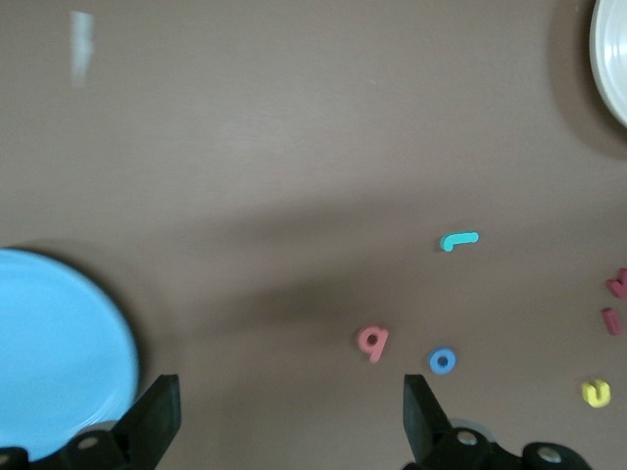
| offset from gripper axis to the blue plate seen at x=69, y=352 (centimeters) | 20.1 to the left; 4.8 down |
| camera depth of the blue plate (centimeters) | 32.1 |
